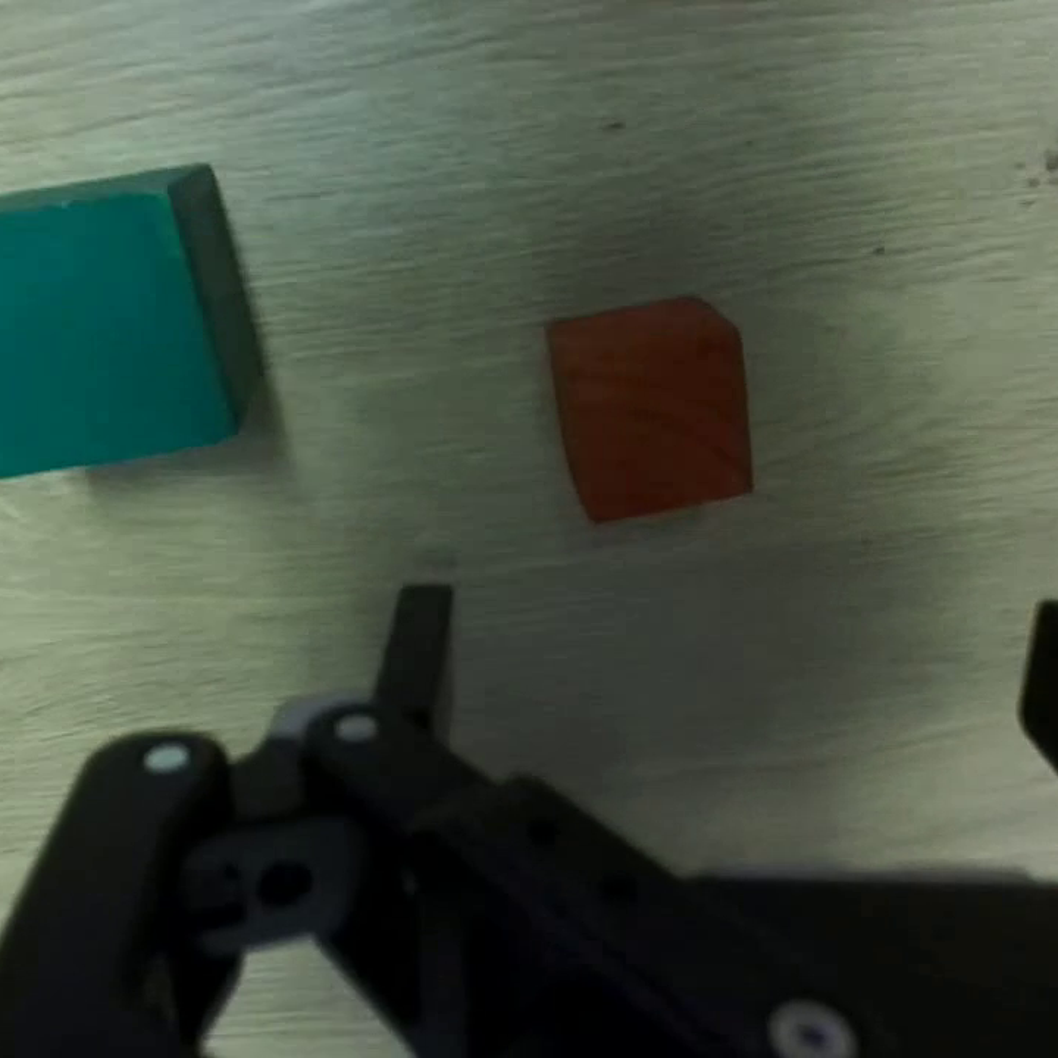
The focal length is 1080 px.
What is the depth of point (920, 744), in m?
0.335
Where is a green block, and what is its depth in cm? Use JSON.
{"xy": [75, 326], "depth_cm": 20.4}
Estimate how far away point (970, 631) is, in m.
0.319
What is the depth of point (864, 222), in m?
0.265
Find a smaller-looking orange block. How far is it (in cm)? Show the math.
Position in the image: (657, 407)
Edge pixels: (636, 305), (673, 512)
Apparent span = √((673 − 636)² + (512 − 305)²) = 210 px
Physical span ≈ 5.1 cm
Distance from the camera = focal length × physical span / apparent span = 1080 × 5.1 / 210 = 26.2 cm
